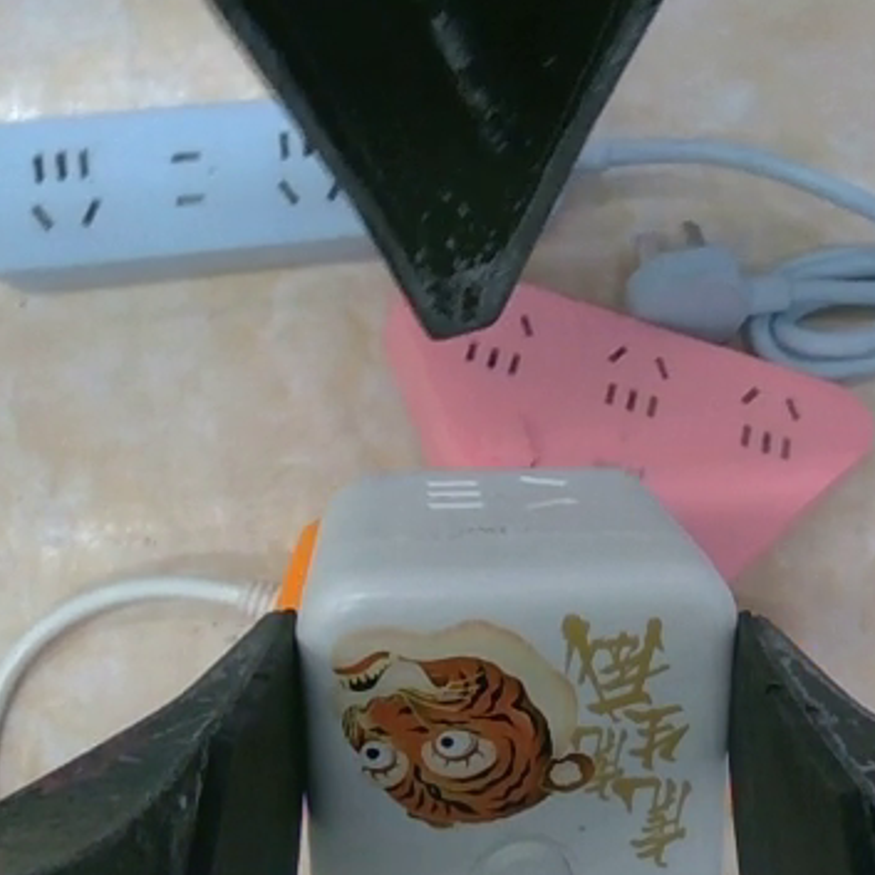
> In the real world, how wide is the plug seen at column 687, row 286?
3.6 centimetres.
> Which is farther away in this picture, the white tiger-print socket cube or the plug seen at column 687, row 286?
The plug.
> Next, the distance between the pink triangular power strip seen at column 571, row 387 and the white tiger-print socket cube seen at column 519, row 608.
18.4 centimetres.
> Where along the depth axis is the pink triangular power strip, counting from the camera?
30.9 centimetres.
